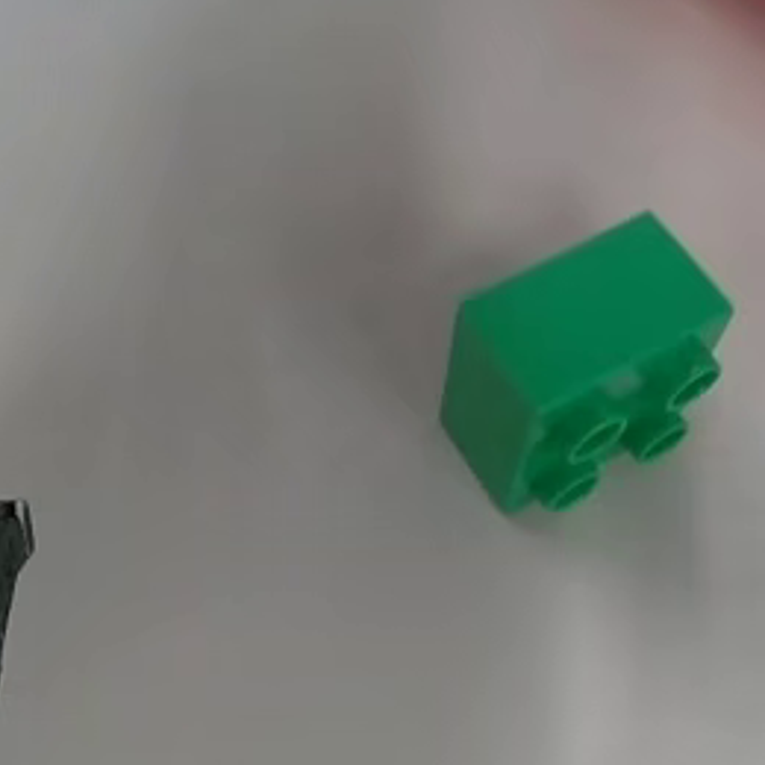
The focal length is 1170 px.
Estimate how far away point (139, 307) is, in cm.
18.6
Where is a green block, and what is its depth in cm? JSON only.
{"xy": [581, 366], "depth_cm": 14.3}
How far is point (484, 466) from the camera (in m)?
0.166
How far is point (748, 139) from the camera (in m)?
0.205
